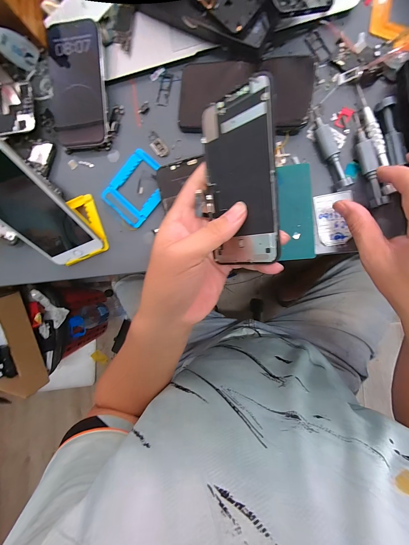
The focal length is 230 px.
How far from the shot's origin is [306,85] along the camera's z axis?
259 mm

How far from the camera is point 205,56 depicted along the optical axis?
0.287 metres

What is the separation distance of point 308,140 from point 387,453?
324 millimetres

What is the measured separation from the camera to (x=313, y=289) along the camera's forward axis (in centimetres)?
55.1

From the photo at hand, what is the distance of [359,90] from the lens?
259mm

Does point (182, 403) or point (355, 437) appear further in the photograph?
point (182, 403)

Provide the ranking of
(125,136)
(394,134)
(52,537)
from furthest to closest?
(125,136)
(394,134)
(52,537)

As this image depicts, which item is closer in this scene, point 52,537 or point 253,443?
point 52,537

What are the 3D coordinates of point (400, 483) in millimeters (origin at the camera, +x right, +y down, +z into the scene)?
(153, 165, 182)

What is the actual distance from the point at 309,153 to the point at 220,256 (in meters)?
0.171

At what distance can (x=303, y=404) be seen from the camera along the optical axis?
267mm

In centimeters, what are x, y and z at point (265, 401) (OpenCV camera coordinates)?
(7.2, 15.5, 27.8)

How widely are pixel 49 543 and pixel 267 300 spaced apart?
2.935 feet

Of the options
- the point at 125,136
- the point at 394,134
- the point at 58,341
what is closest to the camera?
the point at 394,134

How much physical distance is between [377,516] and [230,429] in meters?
0.118

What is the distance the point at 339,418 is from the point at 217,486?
0.143m

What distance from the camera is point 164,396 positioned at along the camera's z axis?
30.0cm

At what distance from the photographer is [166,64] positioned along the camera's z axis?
0.972ft

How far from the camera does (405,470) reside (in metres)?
0.191

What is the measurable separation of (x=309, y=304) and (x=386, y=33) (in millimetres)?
437

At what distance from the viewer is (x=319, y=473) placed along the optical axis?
18.8 centimetres

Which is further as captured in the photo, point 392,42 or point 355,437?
point 392,42

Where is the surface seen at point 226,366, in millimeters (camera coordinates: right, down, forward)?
(33, 146, 360)
